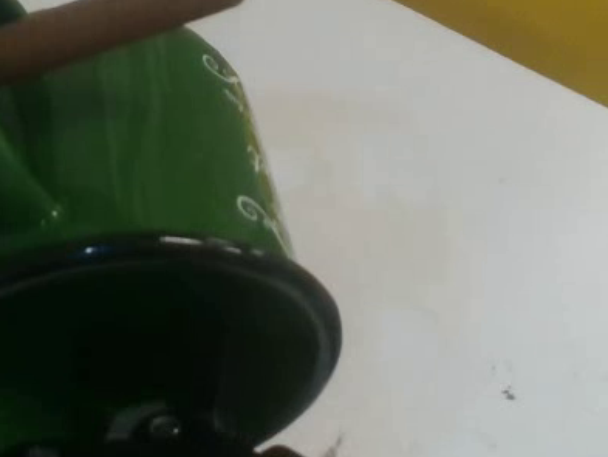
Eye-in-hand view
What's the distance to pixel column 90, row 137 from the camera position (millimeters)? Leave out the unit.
175
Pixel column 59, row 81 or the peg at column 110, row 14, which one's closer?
peg at column 110, row 14
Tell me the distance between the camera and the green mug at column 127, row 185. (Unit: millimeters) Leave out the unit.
167
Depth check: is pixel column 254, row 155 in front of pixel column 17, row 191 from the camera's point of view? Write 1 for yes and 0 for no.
0
